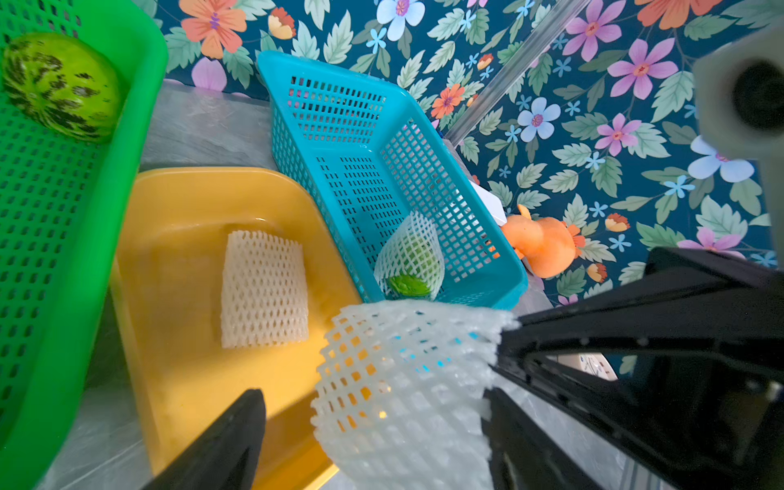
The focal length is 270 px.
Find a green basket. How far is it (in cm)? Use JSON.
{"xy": [144, 85], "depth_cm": 20.6}
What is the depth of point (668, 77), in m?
0.480
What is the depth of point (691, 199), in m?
0.489
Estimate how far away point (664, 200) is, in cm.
51.3
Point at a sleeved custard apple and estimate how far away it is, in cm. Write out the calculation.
Location: (409, 260)
Opposite edges: (379, 254), (442, 256)
Span in the image = sqrt((442 - 379)^2 + (256 - 254)^2) = 63 px
Physical span ≈ 7.6 cm
Depth = focal length * physical span / span in the image = 270 * 7.6 / 63 = 32.6 cm
